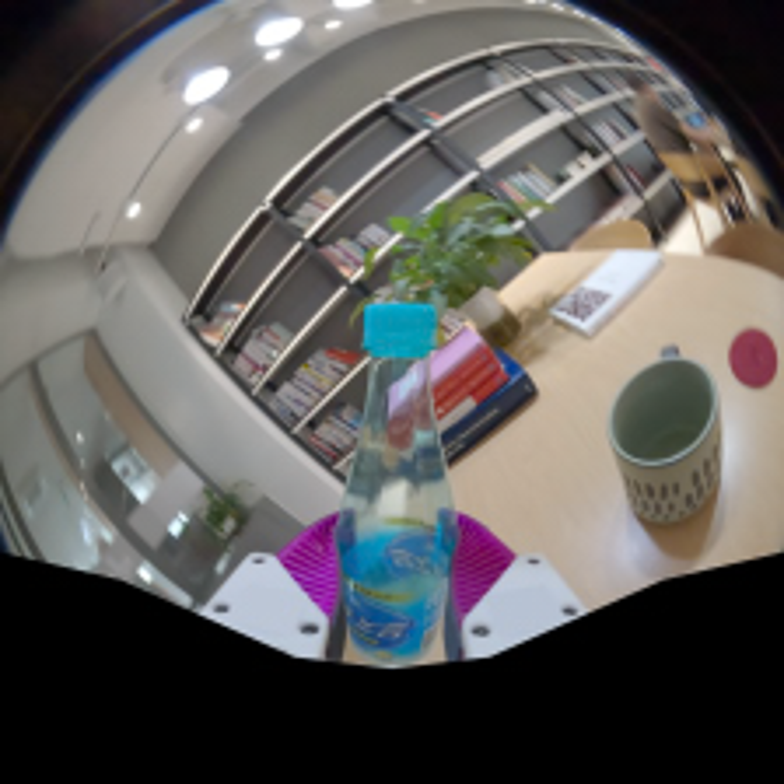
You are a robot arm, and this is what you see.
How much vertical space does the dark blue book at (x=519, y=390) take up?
46 mm
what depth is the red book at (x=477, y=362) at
427 mm
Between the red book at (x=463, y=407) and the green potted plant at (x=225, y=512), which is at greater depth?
The green potted plant
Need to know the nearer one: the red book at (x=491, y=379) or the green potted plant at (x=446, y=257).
The red book
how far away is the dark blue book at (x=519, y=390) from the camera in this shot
420 mm
